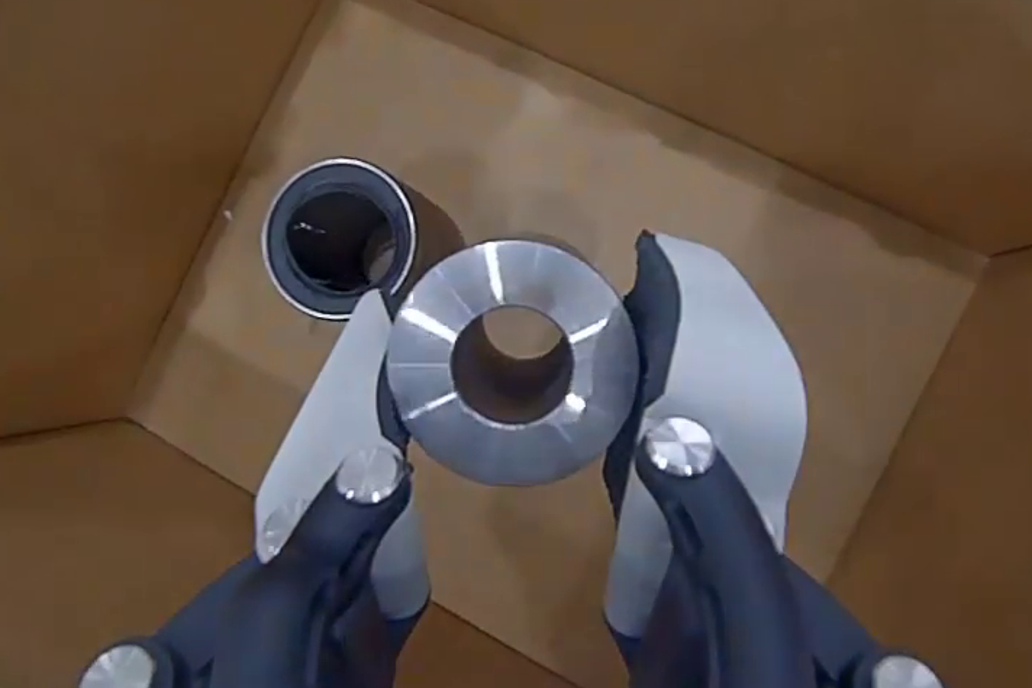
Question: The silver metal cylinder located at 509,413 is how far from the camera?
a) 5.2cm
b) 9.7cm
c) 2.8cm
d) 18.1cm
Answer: b)

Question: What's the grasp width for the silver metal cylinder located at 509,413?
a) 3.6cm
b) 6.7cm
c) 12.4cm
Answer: a)

